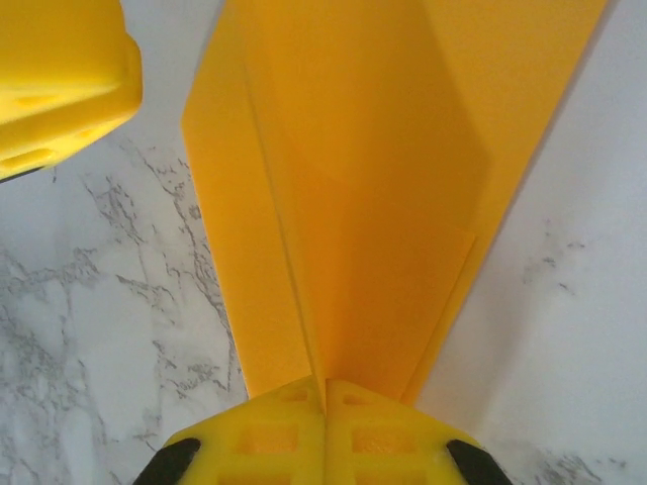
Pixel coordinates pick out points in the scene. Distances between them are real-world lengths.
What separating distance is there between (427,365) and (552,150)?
51 millimetres

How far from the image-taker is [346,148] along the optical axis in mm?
97

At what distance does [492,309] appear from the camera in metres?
0.081

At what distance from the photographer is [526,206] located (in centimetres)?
7.9

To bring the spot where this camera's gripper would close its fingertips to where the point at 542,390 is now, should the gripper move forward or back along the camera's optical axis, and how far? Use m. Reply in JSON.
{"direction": "back", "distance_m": 0.017}

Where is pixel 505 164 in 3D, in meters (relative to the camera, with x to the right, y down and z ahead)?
(0.037, -0.017, 0.080)

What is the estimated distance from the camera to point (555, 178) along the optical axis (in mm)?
77

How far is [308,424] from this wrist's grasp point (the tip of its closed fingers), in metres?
0.026

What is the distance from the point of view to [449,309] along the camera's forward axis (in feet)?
0.277

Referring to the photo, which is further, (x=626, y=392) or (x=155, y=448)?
(x=155, y=448)

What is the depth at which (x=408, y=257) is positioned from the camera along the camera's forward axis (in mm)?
88

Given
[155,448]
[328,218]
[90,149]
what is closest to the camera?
[328,218]

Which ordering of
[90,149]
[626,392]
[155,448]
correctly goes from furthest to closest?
[90,149]
[155,448]
[626,392]

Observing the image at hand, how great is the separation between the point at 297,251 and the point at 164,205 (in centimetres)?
5.4

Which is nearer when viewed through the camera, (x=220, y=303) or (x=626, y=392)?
(x=626, y=392)

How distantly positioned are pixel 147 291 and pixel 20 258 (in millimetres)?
81

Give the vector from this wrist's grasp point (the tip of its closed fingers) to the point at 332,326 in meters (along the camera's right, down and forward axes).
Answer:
(0.002, -0.017, 0.002)

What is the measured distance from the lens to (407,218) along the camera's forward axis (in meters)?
0.089

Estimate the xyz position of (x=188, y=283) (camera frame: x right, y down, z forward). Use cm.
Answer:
(-4.1, 1.1, 12.1)

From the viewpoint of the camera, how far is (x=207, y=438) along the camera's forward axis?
0.064 meters

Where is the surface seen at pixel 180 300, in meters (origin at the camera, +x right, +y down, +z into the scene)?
(-0.044, 0.017, 0.122)

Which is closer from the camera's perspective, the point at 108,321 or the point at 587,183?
the point at 587,183

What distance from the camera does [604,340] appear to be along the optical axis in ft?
0.236

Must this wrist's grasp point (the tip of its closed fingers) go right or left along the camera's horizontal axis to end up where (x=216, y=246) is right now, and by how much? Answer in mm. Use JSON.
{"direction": "left", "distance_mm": 31}

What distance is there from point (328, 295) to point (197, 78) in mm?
81

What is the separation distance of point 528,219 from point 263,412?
0.208ft

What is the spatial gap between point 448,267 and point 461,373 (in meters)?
0.022
